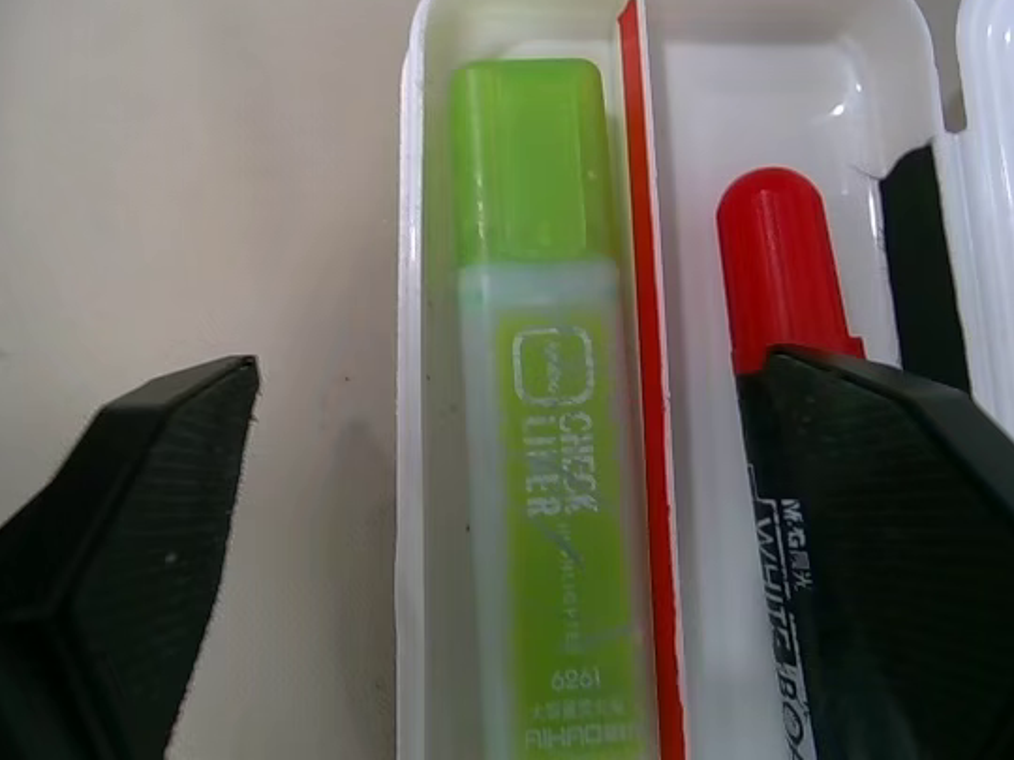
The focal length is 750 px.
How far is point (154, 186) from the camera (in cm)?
13.3
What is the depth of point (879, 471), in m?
0.07
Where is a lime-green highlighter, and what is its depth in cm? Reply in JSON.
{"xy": [554, 498], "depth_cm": 10.9}
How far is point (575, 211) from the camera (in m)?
0.12
